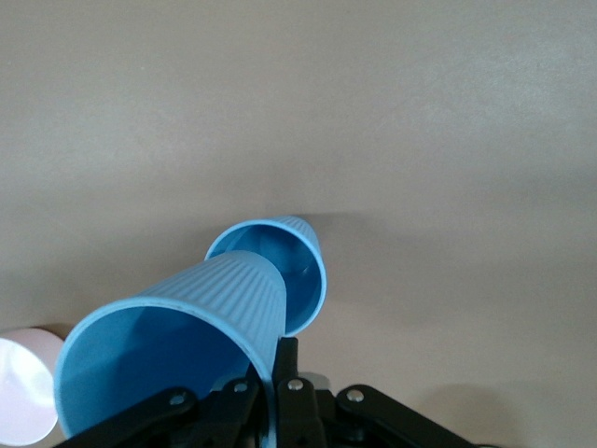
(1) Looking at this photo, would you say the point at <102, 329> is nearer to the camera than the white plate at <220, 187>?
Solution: Not found.
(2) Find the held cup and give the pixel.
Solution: <176, 344>
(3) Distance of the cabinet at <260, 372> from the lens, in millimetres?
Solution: Cabinet not found.
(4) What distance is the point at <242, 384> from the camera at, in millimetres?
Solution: ~118 millimeters.
